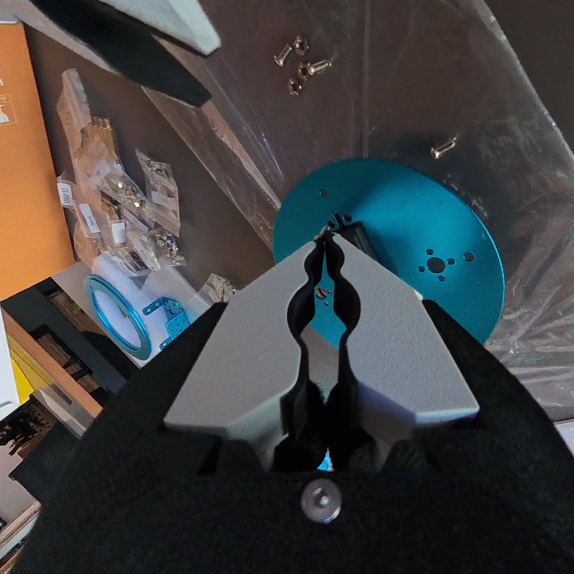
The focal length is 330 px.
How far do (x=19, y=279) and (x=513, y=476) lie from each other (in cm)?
50.3

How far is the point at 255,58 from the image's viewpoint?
169 millimetres

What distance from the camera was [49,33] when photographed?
0.10 metres

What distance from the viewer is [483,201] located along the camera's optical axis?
0.460 feet

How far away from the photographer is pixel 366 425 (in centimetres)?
7.2

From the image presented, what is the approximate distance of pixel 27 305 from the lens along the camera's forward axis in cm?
111.6

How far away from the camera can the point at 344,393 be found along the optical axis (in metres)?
0.08

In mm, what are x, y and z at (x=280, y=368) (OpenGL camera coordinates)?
(0, -18, -77)

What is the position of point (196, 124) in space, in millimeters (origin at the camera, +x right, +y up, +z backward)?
(-55, 105, -217)

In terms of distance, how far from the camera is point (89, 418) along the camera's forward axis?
42.67 inches

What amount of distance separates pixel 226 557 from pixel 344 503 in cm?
1.7

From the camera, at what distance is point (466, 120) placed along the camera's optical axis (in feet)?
0.42

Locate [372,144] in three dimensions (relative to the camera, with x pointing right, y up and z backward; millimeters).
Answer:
(44, 71, -157)

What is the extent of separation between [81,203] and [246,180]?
213 millimetres

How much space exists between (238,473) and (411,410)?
0.112 feet

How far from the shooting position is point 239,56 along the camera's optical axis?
0.569 ft

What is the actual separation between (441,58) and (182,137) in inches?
6.70
